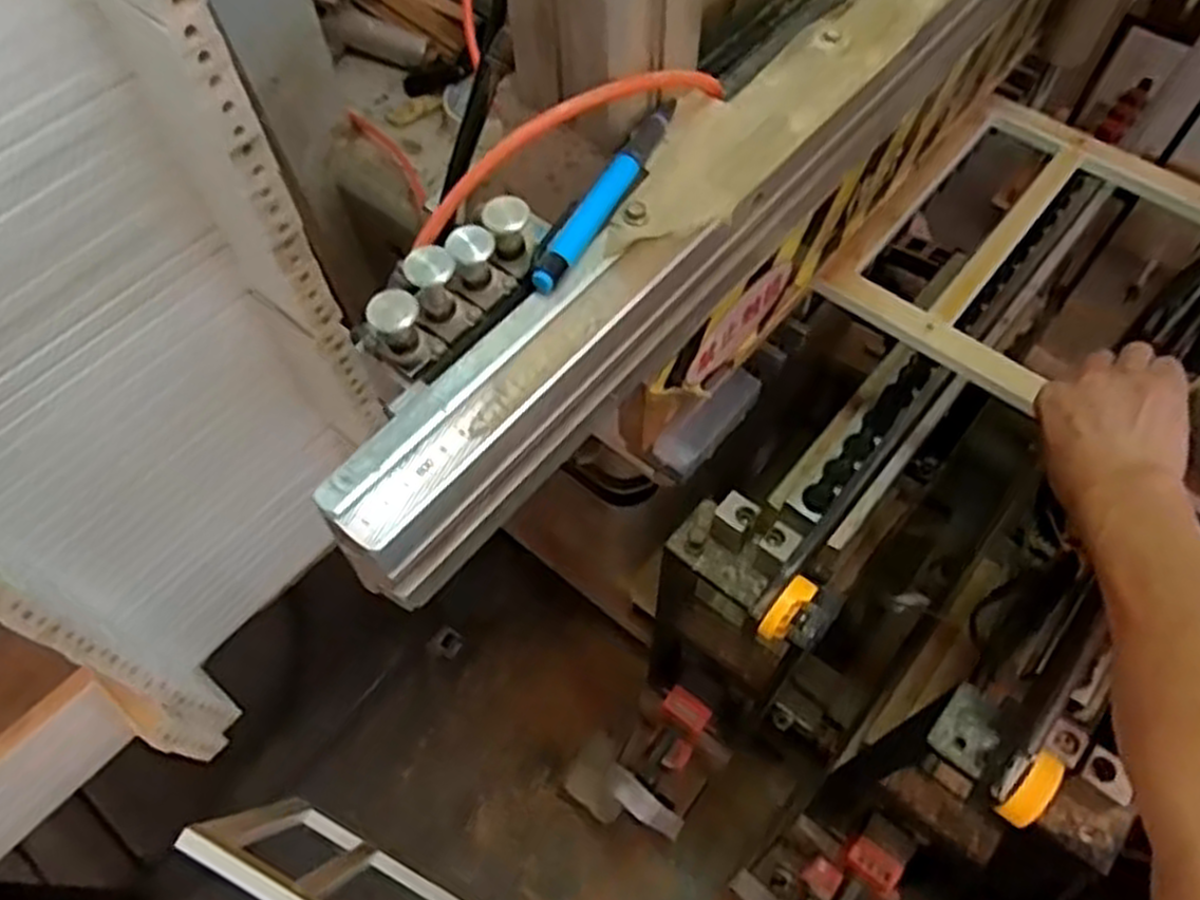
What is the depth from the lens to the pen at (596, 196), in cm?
36.2
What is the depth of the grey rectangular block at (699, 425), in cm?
60.2
